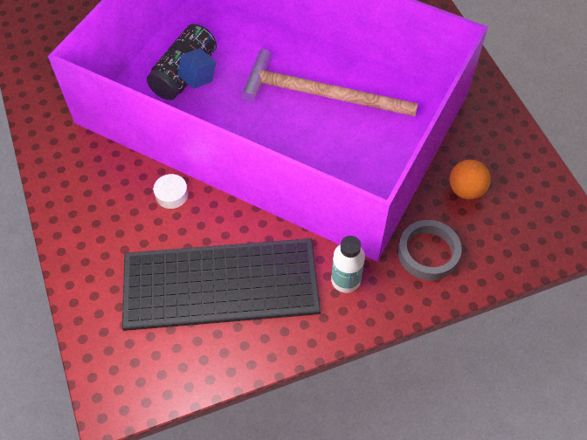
What is the Euclidean distance between the cap located at column 170, row 191 and the hammer located at column 318, row 88? I need it in m. Return JSON.
=> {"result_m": 0.33}
The bottle located at column 348, row 264 and the hammer located at column 318, row 88: which of them is farther from the lens? Return JSON.
=> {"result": "hammer"}
What's the range from the camera to the cap located at column 170, row 191? I need it in m. Return JSON.
=> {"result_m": 1.23}
I'm trying to figure out how much farther back the spot at column 474, row 6 is than the jar located at column 170, row 61. Any idea? I need it in m. Return JSON.
=> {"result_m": 1.36}
Say the depth of the spot at column 368, row 178. I need it in m. Return JSON.
=> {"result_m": 1.27}
Quick sanity check: the spot at column 222, row 30 more than 1.1 m out from the camera? Return JSON.
=> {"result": true}
Give me the depth of the spot at column 297, row 31. I need it in m. Return JSON.
=> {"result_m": 1.45}
